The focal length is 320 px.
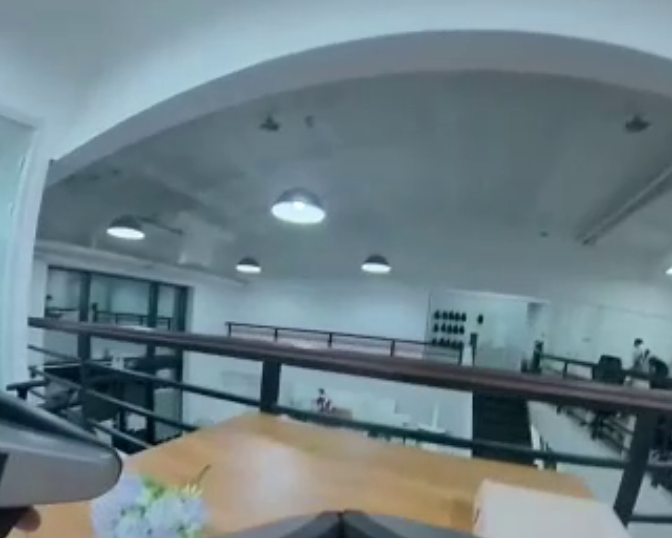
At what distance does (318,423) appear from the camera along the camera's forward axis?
0.96m

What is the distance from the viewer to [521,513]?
1.101 feet

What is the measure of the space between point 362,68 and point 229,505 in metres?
1.56

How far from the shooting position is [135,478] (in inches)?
12.24

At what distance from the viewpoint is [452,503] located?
1.516 ft

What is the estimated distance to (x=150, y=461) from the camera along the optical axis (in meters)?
0.51

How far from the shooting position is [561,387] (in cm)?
74.5

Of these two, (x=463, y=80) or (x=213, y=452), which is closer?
(x=213, y=452)

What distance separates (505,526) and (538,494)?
5.54 inches

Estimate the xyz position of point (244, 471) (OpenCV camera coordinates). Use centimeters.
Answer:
(-18.8, 39.4, 53.0)

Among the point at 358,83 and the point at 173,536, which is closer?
the point at 173,536

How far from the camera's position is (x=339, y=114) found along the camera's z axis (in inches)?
132.64

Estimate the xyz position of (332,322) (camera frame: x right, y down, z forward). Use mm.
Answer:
(-67, 1118, 6636)

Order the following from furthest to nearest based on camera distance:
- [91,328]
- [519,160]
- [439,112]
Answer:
[519,160], [439,112], [91,328]

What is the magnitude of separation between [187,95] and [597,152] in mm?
3845

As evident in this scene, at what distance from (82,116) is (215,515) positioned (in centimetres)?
270.0

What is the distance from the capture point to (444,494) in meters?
0.49

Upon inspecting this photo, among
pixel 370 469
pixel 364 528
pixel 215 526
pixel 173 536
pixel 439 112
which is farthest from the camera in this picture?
pixel 439 112

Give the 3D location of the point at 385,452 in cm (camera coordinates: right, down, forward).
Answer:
(12.6, 45.4, 69.6)

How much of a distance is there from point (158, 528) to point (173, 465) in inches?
10.44

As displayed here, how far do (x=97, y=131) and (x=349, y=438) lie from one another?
2.33 meters

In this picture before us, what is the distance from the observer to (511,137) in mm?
3216

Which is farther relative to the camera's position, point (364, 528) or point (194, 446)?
point (194, 446)
